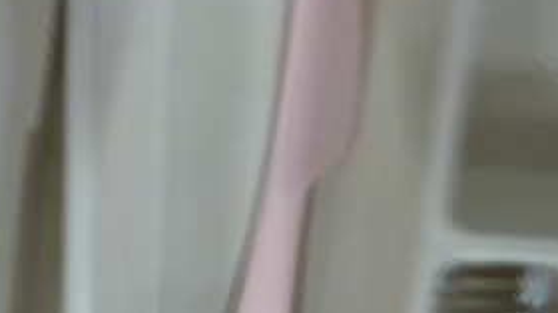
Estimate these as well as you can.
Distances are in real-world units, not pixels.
**Give me the direct distance from the spot at (x=281, y=8) to the spot at (x=351, y=38).**
22 mm

**Give me the direct distance from the spot at (x=240, y=266) to the spot at (x=517, y=82).**
101 mm

**Give me the direct distance from the spot at (x=140, y=80) to the spot at (x=539, y=252).**
134 mm

**What's the camera's distance to the spot at (x=351, y=38)?**
193 mm

**What is the depth value of the spot at (x=539, y=252)?**
204 mm

**What's the camera depth reading for the spot at (x=517, y=82)?**
200 mm

**At what distance from the camera does the spot at (x=240, y=266) appear?**
201 mm

**Looking at this photo, what's the depth of the spot at (x=383, y=304)?**
189 mm

